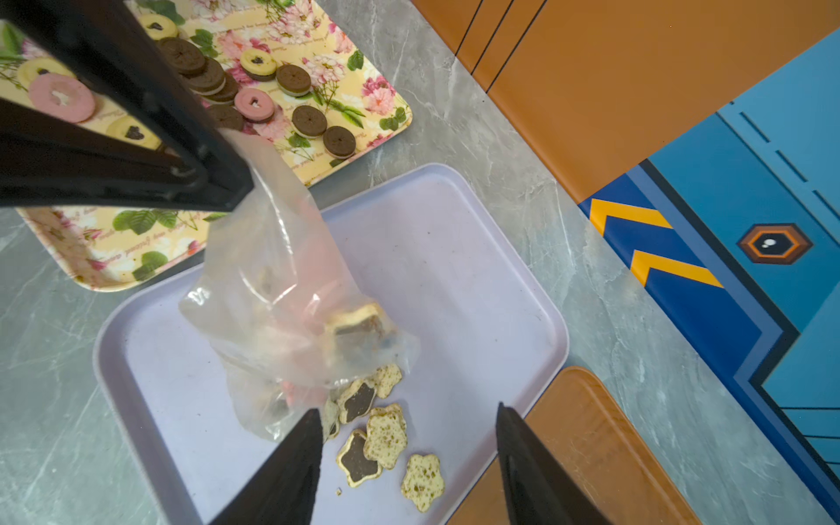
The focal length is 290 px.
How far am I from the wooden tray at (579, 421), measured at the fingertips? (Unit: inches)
Approx. 9.6 inches
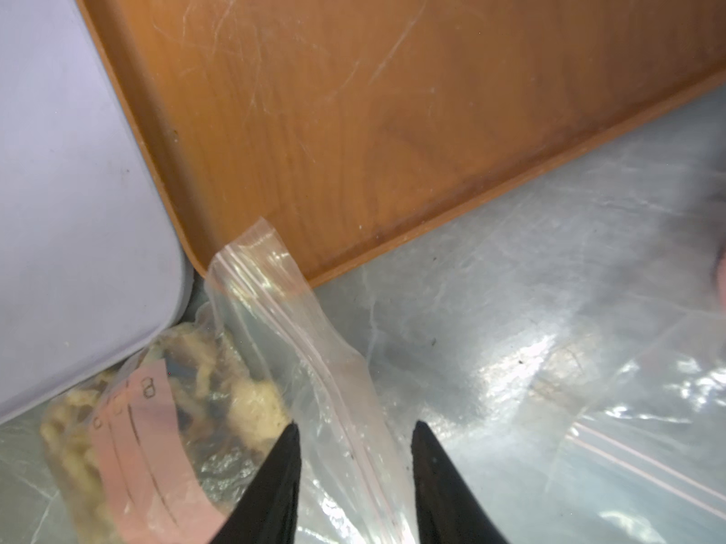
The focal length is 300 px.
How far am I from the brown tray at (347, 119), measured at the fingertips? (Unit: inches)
Approx. 4.2 inches
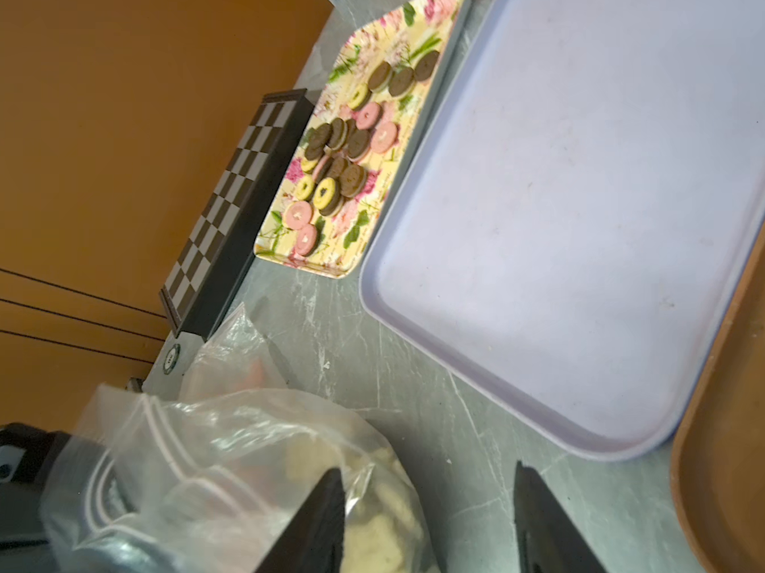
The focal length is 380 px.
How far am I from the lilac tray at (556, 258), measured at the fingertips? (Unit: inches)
Approx. 5.6 inches
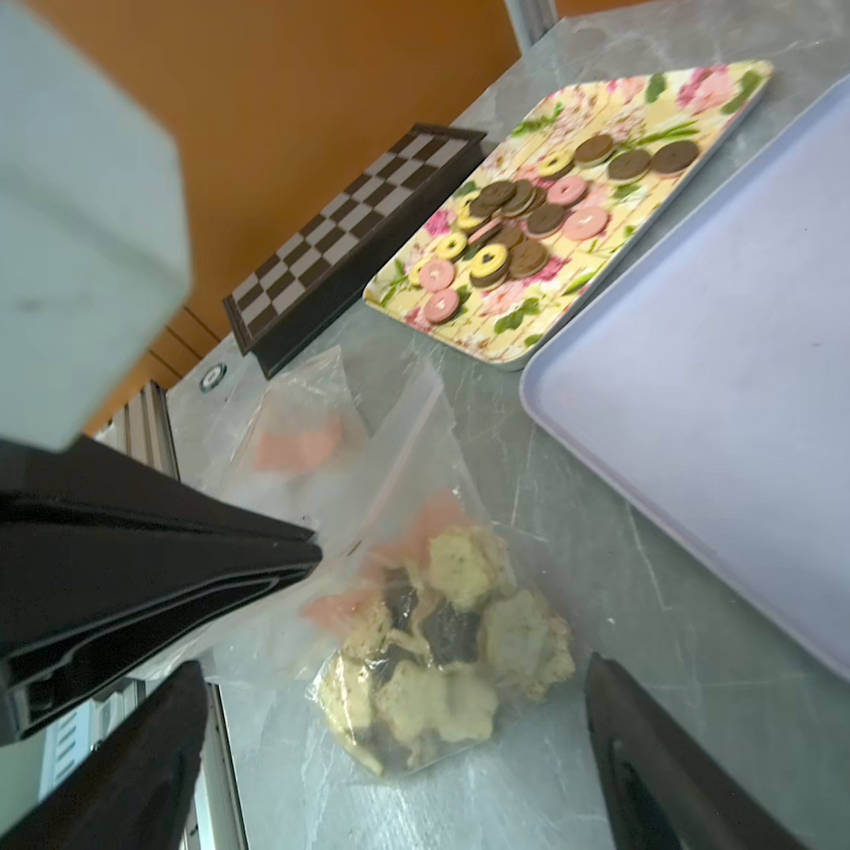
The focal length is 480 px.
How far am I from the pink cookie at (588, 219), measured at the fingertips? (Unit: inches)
Approx. 14.2 inches
